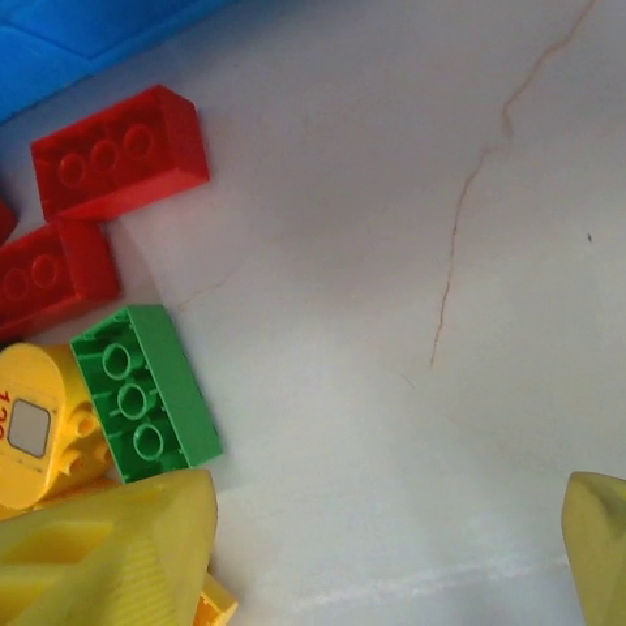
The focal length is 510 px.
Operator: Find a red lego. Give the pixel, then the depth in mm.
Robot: [119, 149], 186 millimeters
